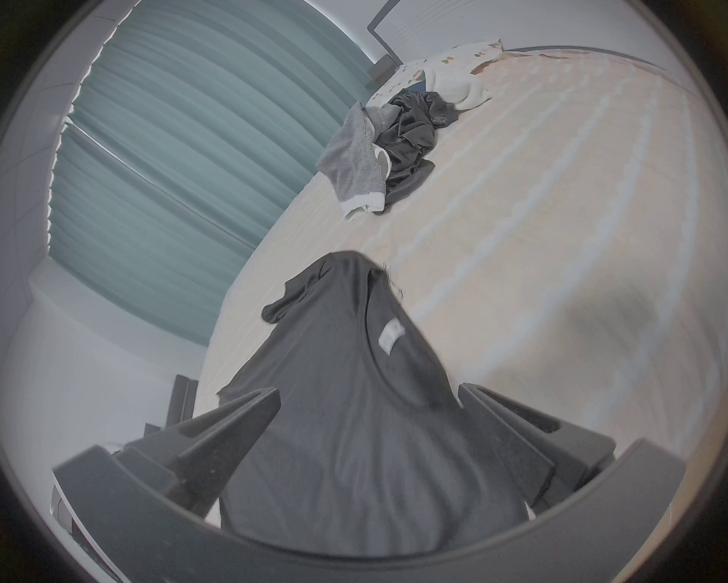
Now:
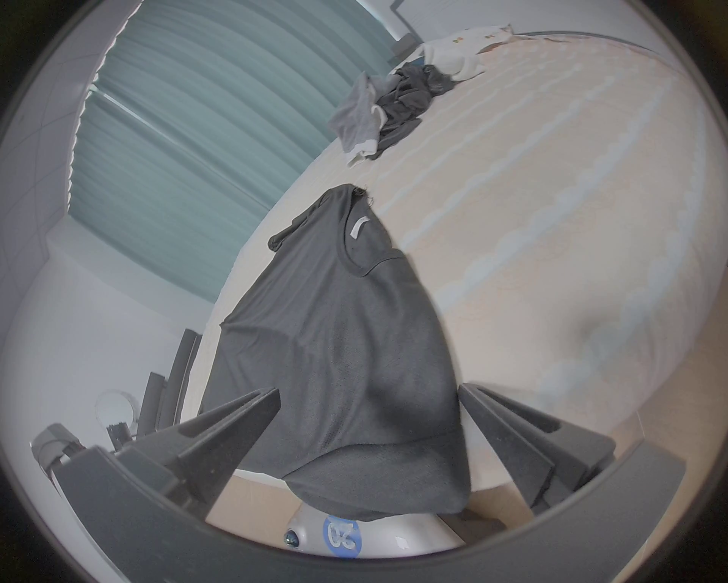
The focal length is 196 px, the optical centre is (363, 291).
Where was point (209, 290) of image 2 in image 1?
[198, 333]
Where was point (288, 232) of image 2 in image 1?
[285, 302]
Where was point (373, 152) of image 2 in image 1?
[381, 207]
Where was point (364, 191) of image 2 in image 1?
[383, 272]
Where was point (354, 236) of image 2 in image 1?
[385, 349]
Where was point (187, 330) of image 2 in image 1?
[178, 376]
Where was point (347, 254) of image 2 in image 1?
[382, 375]
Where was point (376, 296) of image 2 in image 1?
[443, 459]
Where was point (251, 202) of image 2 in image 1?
[235, 241]
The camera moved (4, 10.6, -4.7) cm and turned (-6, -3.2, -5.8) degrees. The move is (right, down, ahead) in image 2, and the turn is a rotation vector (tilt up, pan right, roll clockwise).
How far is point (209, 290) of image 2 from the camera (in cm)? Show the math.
Same point in image 1: (198, 333)
Lens distortion: too large to triangulate
Estimated depth ~ 212.6 cm
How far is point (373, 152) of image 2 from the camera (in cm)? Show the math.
Same point in image 1: (381, 207)
Lens distortion: too large to triangulate
Estimated depth ~ 32.8 cm
